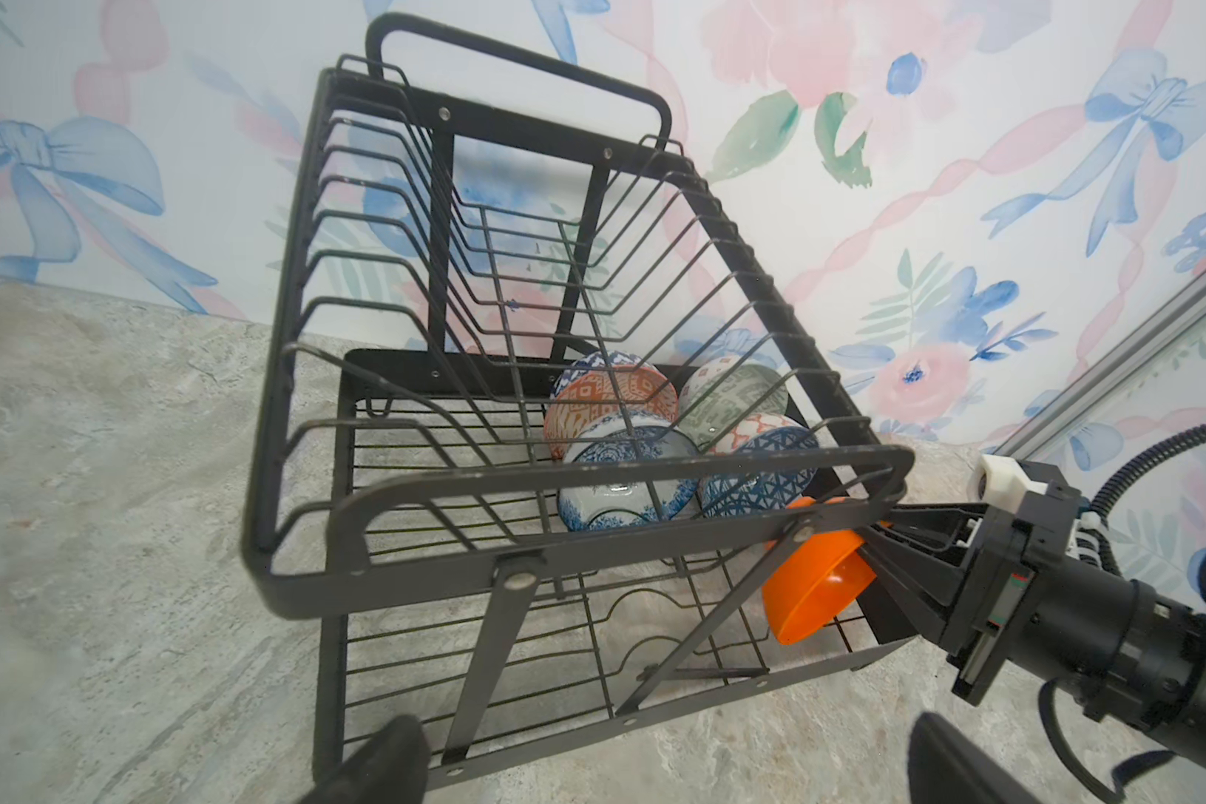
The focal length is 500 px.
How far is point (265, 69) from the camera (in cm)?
33.4
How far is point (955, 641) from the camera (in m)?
0.25
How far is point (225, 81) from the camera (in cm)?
33.5
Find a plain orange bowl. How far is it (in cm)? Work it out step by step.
Pixel: (805, 575)
Edge pixels: (771, 628), (861, 538)
Size in the image = sqrt((861 - 771)**2 + (628 - 538)**2) = 127 px
True size ~ 7.9 cm
Depth = focal length * true size / size in the image = 500 * 7.9 / 127 = 31.1 cm
